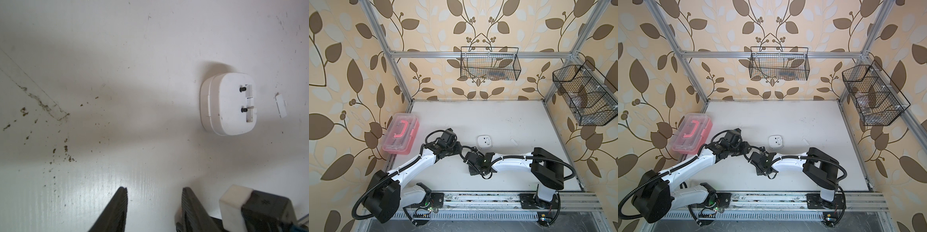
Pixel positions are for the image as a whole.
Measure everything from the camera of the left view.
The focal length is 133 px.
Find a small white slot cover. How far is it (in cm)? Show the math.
Position in the image: (280, 105)
Edges: (278, 92), (284, 116)
Apparent size = √((284 - 278)² + (116 - 92)²) = 25 px
True size ≈ 6.3 cm
Distance = focal length × true size / apparent size = 133 × 6.3 / 25 = 33.5 cm
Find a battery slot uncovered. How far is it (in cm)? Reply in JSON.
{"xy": [249, 116], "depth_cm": 21.7}
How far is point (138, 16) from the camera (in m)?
0.172
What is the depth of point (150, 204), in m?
0.185
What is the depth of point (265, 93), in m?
0.293
